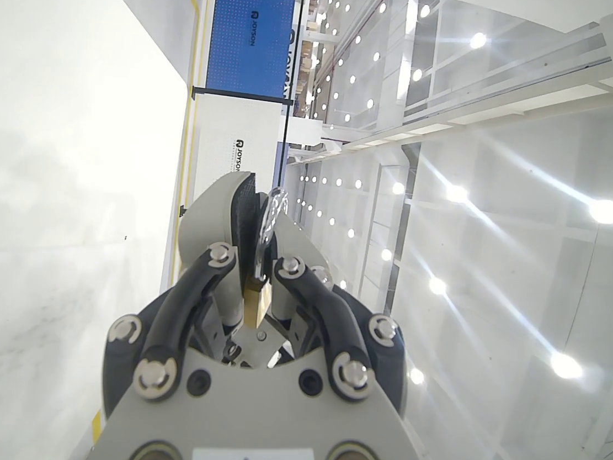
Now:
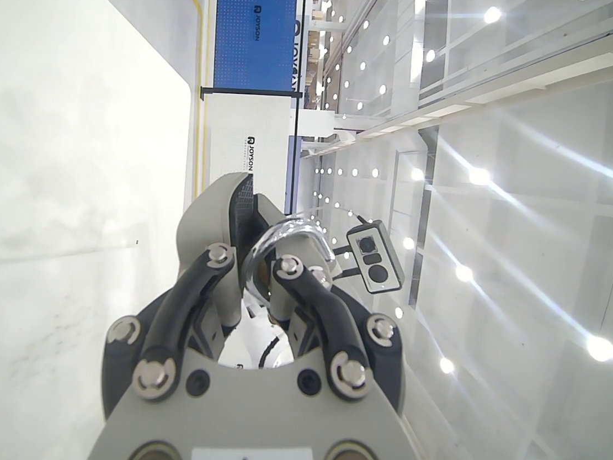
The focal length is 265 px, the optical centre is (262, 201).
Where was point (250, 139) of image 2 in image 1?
[239, 142]
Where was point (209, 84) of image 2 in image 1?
[202, 84]
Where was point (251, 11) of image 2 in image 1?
[248, 16]
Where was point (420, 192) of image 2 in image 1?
[400, 205]
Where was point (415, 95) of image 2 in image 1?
[401, 111]
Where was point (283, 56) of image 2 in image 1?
[276, 63]
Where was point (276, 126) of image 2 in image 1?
[265, 131]
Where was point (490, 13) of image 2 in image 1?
[476, 39]
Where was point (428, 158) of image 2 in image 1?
[410, 173]
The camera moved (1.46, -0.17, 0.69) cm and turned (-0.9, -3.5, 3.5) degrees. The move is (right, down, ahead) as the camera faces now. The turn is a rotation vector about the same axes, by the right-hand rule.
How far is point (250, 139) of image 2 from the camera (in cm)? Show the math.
Match in image 1: (239, 142)
Lens distortion: small
With the camera's turn undone = (239, 142) rotated by (0.9, 3.5, -3.5) degrees = (252, 139)
Disparity in x = 252 - 250 = 2 px, too small to triangulate
Depth ≈ 320.6 cm
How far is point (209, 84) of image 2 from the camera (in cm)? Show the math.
Match in image 1: (202, 84)
Lens distortion: small
With the camera's turn undone = (202, 84) rotated by (0.9, 3.5, -3.5) degrees = (211, 84)
Disparity in x = 211 - 209 = 2 px, too small to triangulate
Depth ≈ 312.6 cm
